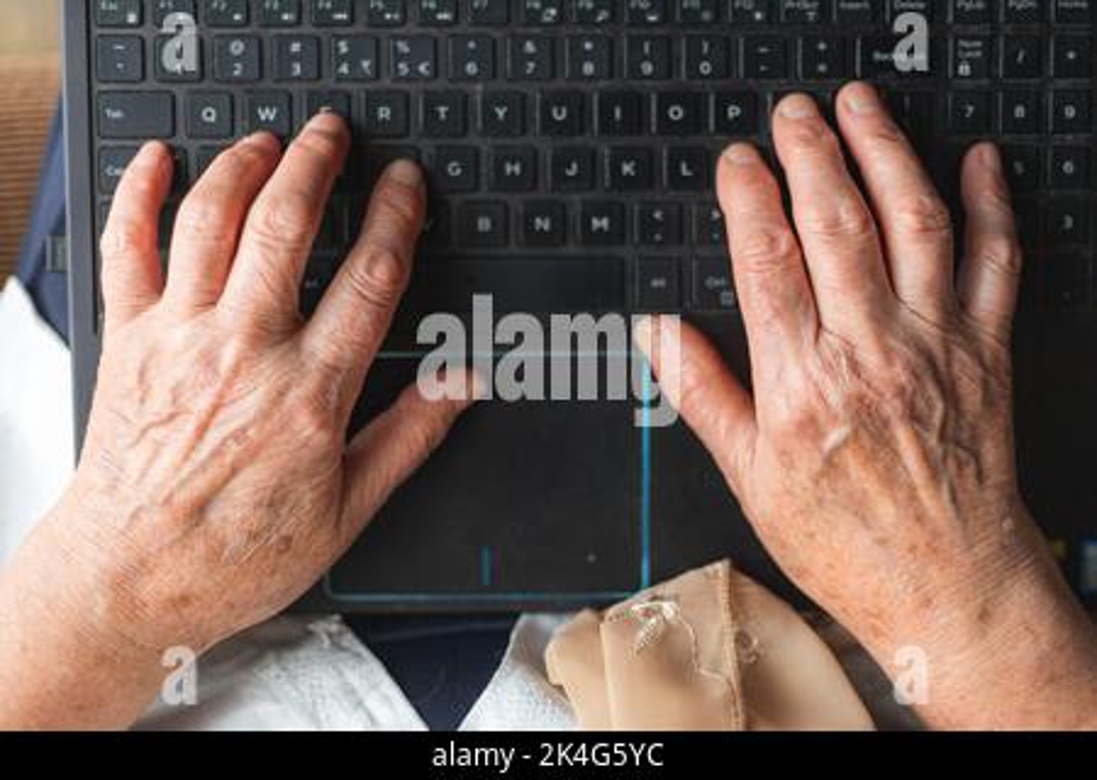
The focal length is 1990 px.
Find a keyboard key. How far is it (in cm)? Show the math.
Position in the image: (520, 283)
Opposite edges: (408, 291), (622, 283)
Span in the image = √((622 - 408)² + (291 - 283)²) = 214 px
Physical span ≈ 6.9 cm
Distance = focal length · physical span / span in the image = 1990 · 6.9 / 214 = 64.2 cm
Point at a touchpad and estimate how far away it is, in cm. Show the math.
Position in the image: (510, 510)
Opposite edges: (327, 578), (639, 471)
Span in the image = √((639 - 327)² + (578 - 471)²) = 330 px
Physical span ≈ 10.9 cm
Distance = focal length · physical span / span in the image = 1990 · 10.9 / 330 = 65.7 cm
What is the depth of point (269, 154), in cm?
63.4
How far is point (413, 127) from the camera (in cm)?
63.7
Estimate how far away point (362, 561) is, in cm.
66.4
